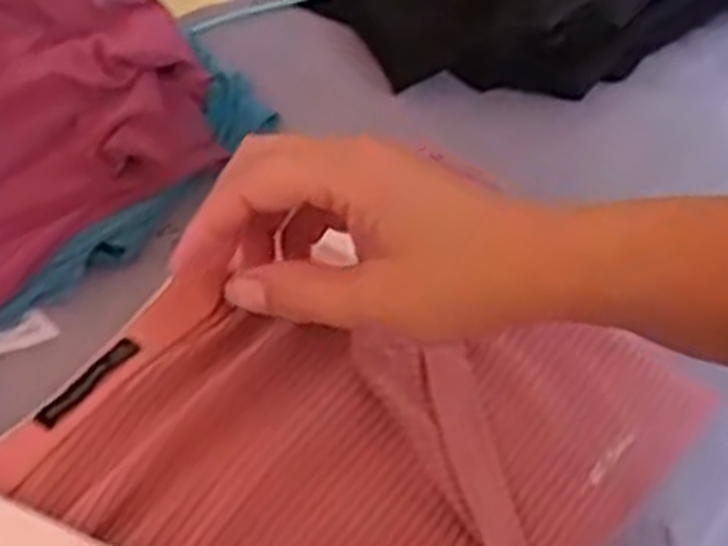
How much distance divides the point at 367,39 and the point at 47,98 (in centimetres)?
20.7

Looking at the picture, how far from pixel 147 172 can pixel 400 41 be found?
7.49 inches

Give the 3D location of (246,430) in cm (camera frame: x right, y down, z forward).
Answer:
(-5.1, 6.7, 49.8)

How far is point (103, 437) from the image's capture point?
49.4 cm

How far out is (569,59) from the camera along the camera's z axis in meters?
0.648

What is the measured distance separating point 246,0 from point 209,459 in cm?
31.5

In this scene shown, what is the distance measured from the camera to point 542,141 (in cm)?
64.9

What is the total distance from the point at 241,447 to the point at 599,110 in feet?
0.972

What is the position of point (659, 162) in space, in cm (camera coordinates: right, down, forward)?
(16.9, -6.5, 65.5)

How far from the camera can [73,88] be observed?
1.823 feet

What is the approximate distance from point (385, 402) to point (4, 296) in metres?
0.192

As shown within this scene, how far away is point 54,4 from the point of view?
0.594 m

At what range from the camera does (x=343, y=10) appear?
681 mm

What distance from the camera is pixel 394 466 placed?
1.639 ft

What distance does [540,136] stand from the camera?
0.649 metres

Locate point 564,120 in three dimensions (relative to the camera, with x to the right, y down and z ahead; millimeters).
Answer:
(114, -89, 651)

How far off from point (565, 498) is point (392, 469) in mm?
76

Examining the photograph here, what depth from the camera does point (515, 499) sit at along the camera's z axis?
0.502 metres
